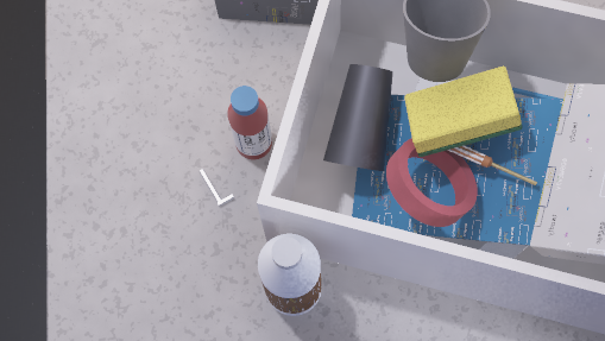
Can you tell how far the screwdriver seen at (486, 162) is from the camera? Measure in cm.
Roughly 102.5 cm.

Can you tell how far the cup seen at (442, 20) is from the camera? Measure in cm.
Roughly 106.9 cm.

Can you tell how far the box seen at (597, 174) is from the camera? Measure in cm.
Roughly 96.9 cm.

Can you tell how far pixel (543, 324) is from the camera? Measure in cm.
Roughly 108.6 cm.

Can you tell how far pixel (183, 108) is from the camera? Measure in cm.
Roughly 118.3 cm.

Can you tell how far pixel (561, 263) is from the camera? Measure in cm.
Roughly 110.5 cm.

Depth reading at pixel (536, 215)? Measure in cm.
Estimated at 99.0 cm.

